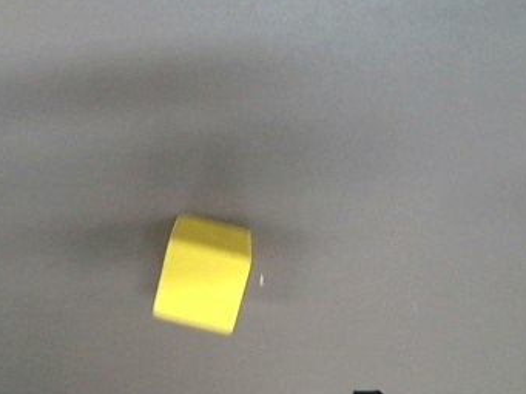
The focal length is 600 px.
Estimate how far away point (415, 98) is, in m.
0.360
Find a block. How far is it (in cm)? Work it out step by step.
Pixel: (207, 257)
Edges: (191, 327), (217, 222)
Apparent size = sqrt((217 - 191)^2 + (327 - 222)^2) = 108 px
Actual size ≈ 6.6 cm
Depth = focal length * actual size / apparent size = 600 * 6.6 / 108 = 36.7 cm
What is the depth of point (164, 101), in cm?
36.9
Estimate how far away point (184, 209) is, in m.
0.387
